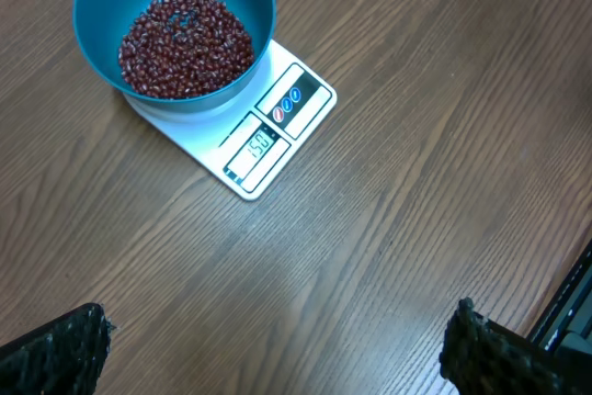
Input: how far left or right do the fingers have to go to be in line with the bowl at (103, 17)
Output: Looks like 16.1 cm to the left.
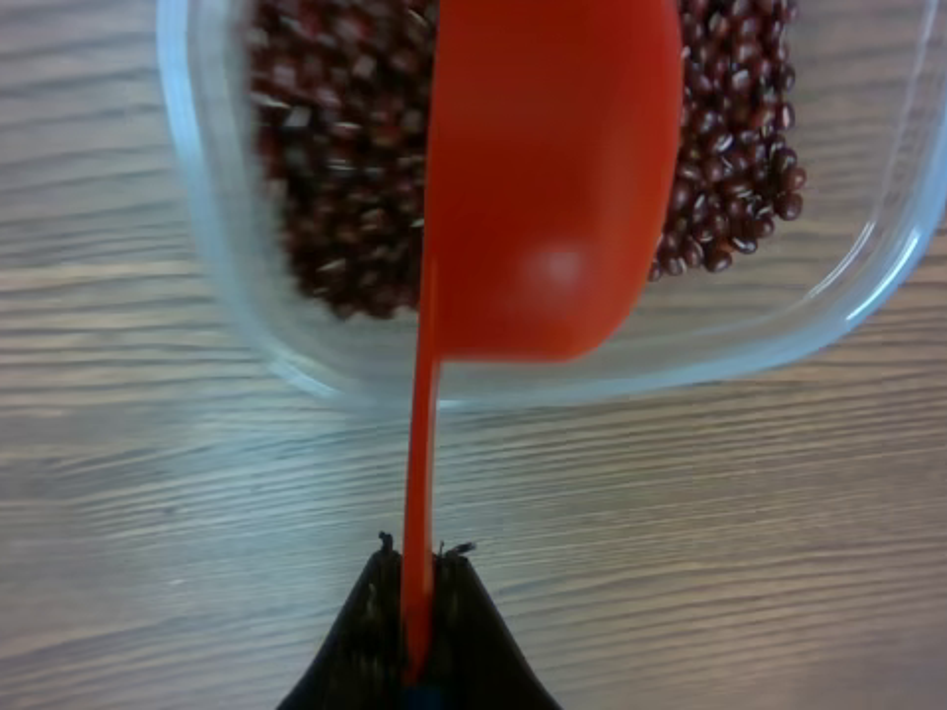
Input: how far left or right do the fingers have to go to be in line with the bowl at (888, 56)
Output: Looks like 13.8 cm to the right.
